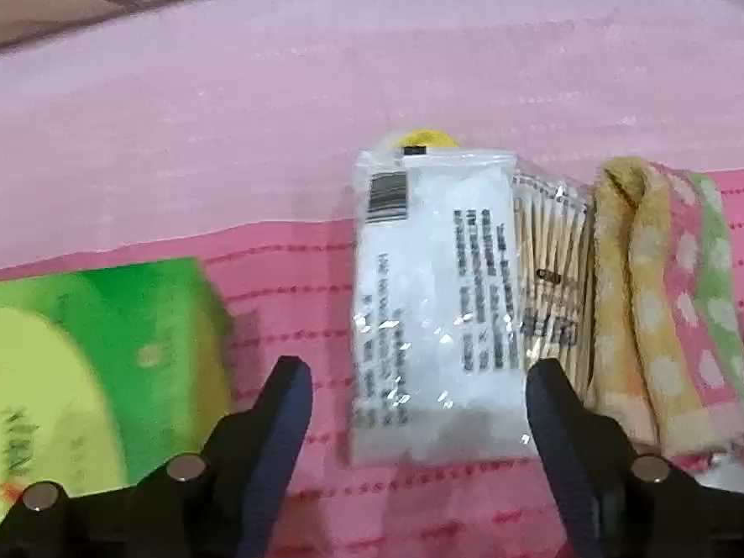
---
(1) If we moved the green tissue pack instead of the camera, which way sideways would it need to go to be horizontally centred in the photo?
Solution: Right
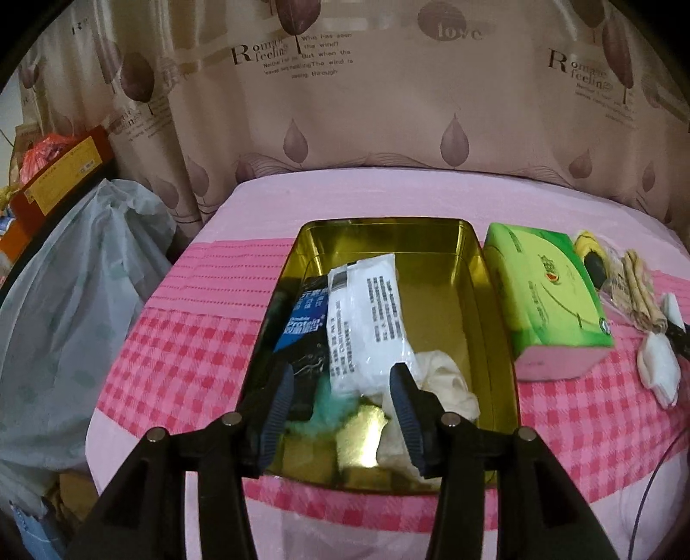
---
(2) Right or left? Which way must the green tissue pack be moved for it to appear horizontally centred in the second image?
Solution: Left
